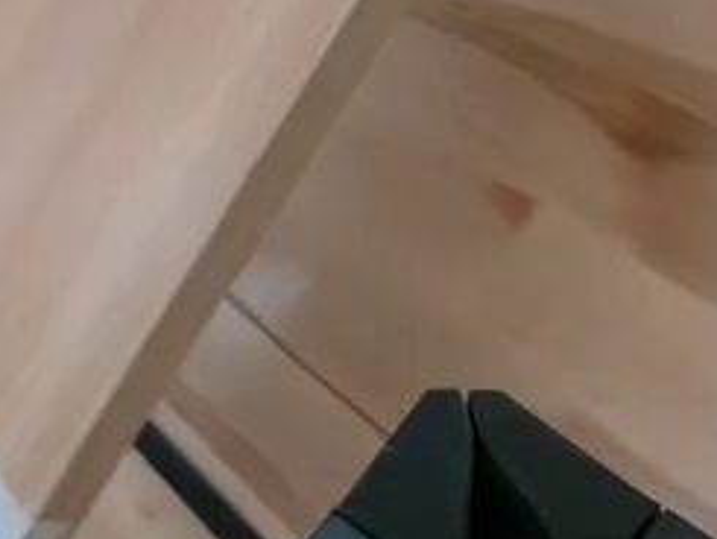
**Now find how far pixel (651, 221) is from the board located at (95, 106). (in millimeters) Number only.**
159

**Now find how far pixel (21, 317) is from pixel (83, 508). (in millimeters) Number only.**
37

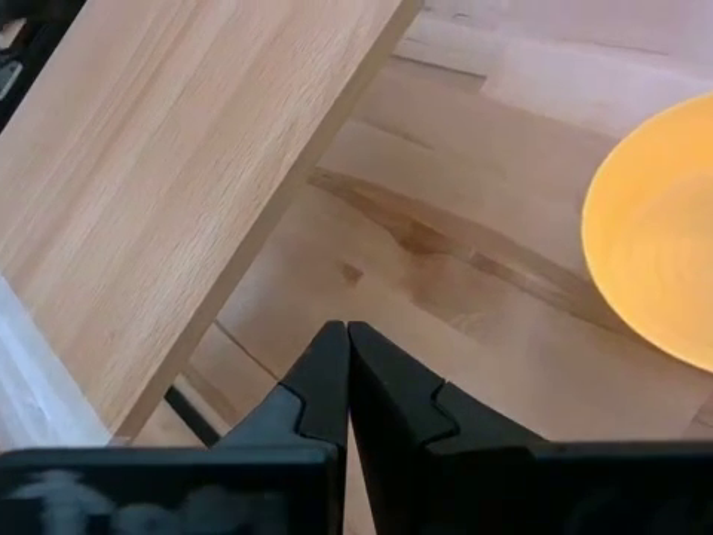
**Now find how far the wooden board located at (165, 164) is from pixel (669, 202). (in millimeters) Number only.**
230

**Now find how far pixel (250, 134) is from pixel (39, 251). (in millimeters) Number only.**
117

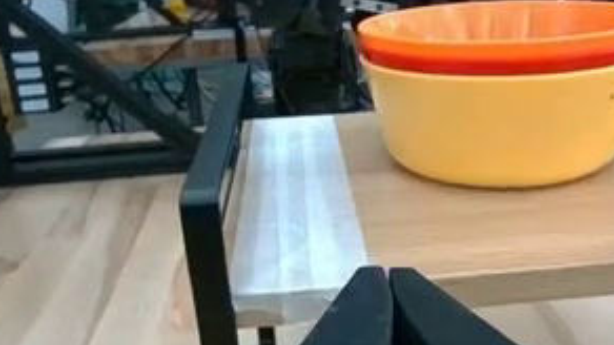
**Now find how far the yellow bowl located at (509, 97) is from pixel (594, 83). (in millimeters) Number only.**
30

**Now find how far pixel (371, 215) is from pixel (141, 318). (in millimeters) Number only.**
282

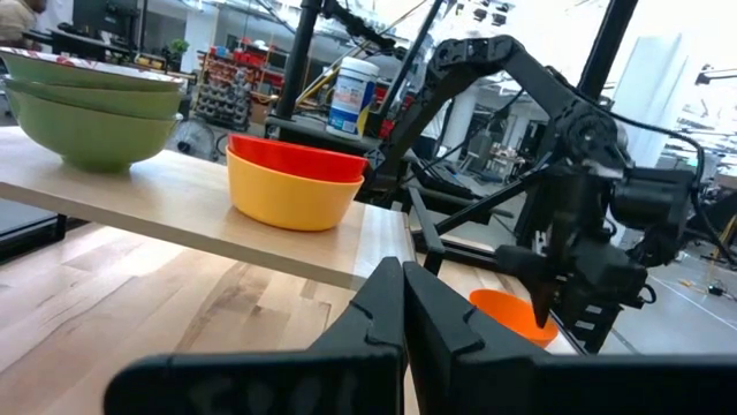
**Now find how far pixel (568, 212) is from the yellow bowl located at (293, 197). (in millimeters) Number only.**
351

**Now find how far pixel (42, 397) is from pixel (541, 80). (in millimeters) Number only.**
590

